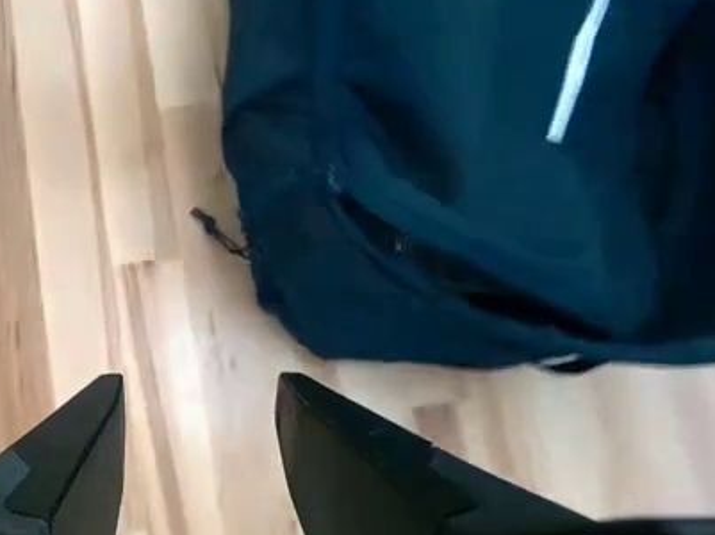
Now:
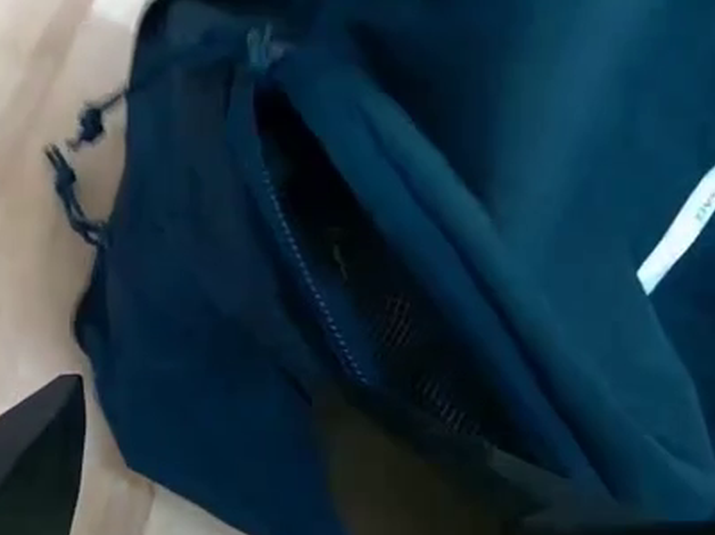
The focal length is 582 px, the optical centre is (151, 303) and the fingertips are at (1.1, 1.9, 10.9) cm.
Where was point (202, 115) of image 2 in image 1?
[317, 212]
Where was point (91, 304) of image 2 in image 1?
[264, 289]
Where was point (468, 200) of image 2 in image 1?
[444, 210]
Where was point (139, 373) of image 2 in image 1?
[311, 315]
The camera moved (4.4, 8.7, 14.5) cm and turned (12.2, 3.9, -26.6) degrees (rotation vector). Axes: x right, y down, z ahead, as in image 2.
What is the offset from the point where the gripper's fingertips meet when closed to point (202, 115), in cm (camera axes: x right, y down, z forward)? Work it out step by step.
In image 1: (317, 212)
Lens distortion: small
Without the rotation = (317, 212) rotated by (-12.2, -3.9, 26.6) degrees = (271, 406)
Disparity in y = 406 - 115 = 291 px
Pixels from centre = 406 - 303 = 103 px
Depth = (focal length * move down - pixels from centre * move ahead) / disparity = (582 * 8.7 - 103 * 14.5) / 291 = (5063.4 - 1493.5) / 291 = 3569.9 / 291 = 12.3 cm
Right of the camera = (x - centre x) * depth / focal length = (202 - 151) * 12.3 / 582 = 1.1 cm
Down from the camera = (y - centre y) * depth / focal length = (115 - 303) * 12.3 / 582 = -4.0 cm
From the fingertips = (right, down, depth) - fingertips = (1.1, -4.0, 12.3) - (1.1, 1.9, 10.9) = (0.0, -5.9, 1.4) cm
Between the fingers? no
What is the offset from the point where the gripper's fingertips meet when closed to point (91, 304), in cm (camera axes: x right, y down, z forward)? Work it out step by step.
In image 1: (264, 289)
Lens distortion: small
Without the rotation = (264, 289) rotated by (-12.2, -3.9, 26.6) degrees = (193, 454)
Disparity in y = 454 - 304 = 150 px
Pixels from centre = 454 - 303 = 151 px
Depth = (focal length * move down - pixels from centre * move ahead) / disparity = (582 * 8.7 - 151 * 14.5) / 150 = (5063.4 - 2189.5) / 150 = 2873.9 / 150 = 19.2 cm
Right of the camera = (x - centre x) * depth / focal length = (91 - 151) * 19.2 / 582 = -2.0 cm
Down from the camera = (y - centre y) * depth / focal length = (304 - 303) * 19.2 / 582 = 0.0 cm
From the fingertips = (right, down, depth) - fingertips = (-2.0, 0.0, 19.2) - (1.1, 1.9, 10.9) = (-3.1, -1.9, 8.3) cm
Between the fingers? no
